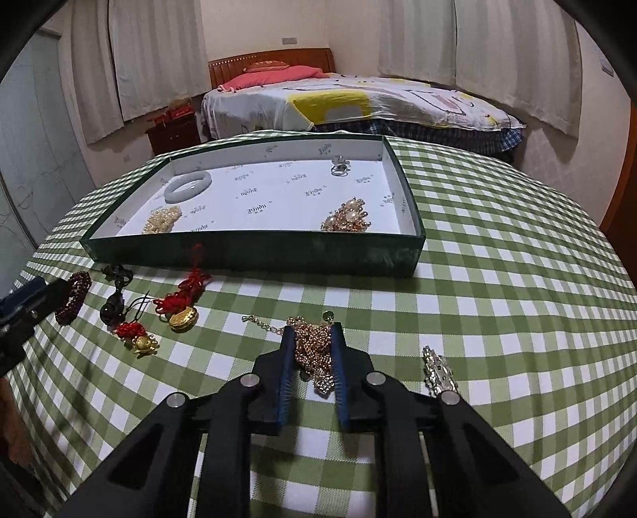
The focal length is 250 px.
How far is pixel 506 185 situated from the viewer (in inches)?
10.03

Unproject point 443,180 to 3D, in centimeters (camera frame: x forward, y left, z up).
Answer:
(25.6, -16.5, 11.6)

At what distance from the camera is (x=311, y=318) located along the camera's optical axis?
14.1 cm

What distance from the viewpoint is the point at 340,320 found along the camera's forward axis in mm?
139

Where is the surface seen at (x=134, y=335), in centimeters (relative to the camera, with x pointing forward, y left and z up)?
(13.1, 12.1, -4.2)

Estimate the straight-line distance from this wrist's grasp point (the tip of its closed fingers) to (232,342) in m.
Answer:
0.047

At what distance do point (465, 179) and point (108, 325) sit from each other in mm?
416

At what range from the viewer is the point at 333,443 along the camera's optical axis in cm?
9.2

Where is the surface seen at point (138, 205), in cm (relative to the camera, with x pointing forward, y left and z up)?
(26.8, 24.0, 9.5)

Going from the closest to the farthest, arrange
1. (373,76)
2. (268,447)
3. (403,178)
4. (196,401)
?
(196,401) < (268,447) < (403,178) < (373,76)

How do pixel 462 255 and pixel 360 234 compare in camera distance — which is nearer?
pixel 360 234

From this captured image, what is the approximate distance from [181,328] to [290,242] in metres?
0.089

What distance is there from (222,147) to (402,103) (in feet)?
1.856

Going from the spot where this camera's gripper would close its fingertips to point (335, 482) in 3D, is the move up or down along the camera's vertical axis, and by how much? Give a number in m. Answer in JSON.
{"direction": "down", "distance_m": 0.056}

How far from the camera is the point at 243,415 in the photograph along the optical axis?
6.3 cm

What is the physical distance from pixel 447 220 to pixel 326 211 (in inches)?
4.50

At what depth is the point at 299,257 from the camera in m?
0.154

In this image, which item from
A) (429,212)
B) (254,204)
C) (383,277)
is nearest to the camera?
(383,277)

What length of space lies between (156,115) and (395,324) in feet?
8.632

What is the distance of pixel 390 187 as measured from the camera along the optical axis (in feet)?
0.768

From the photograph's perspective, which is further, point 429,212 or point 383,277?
point 429,212

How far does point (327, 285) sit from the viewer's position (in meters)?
0.157

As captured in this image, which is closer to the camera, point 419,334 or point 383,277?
point 419,334

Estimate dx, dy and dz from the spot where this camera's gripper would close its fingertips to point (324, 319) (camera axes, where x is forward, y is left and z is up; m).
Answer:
(0.010, -0.007, 0.010)

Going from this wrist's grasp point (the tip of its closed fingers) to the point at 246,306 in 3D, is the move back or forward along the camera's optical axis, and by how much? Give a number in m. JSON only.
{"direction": "forward", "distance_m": 0.022}

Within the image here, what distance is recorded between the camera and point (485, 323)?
12.4 cm

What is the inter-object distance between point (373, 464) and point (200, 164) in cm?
40.1
